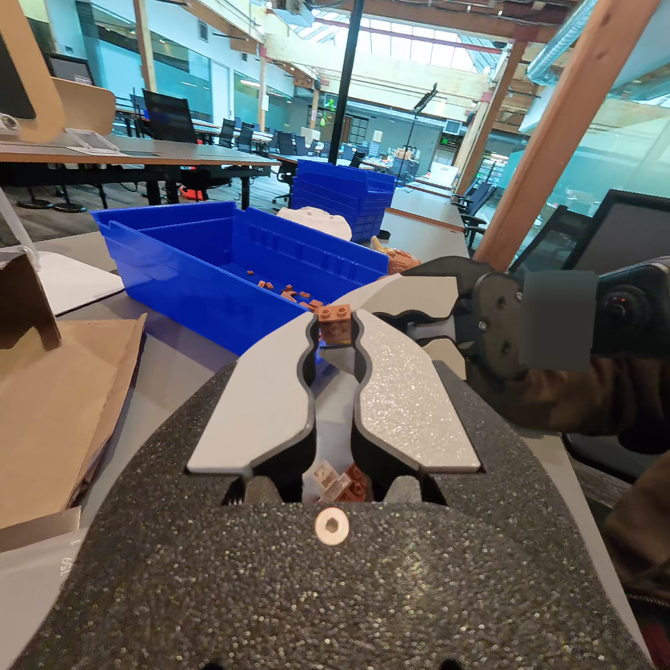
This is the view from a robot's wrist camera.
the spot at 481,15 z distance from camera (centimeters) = 423.4
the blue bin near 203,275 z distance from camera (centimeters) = 26.7
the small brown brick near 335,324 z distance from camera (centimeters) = 14.1
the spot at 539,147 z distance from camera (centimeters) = 133.7
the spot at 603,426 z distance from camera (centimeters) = 30.2
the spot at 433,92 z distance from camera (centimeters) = 330.1
